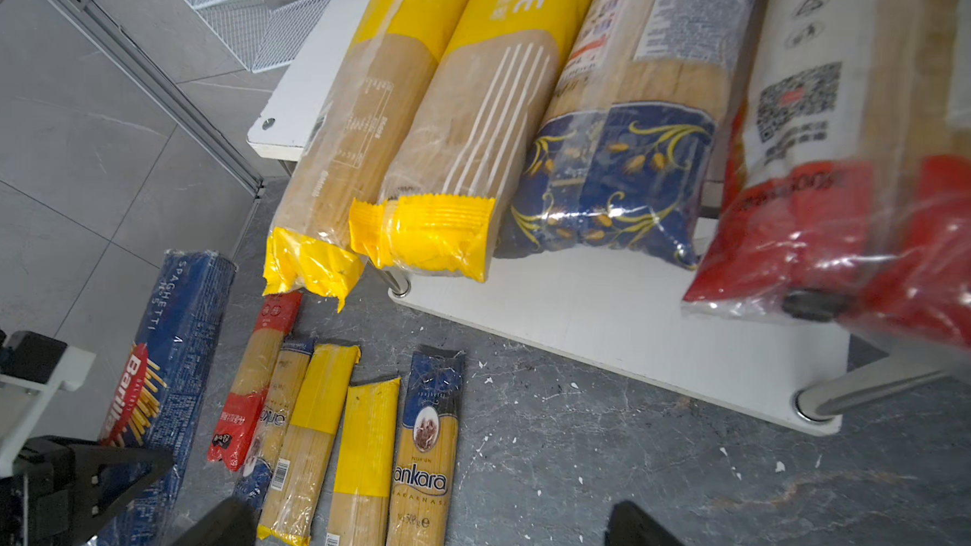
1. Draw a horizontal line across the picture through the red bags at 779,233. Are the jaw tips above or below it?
below
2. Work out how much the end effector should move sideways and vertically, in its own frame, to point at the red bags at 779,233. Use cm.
11.5cm right; 5.3cm up
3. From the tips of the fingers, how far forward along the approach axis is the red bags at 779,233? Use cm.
5.4cm
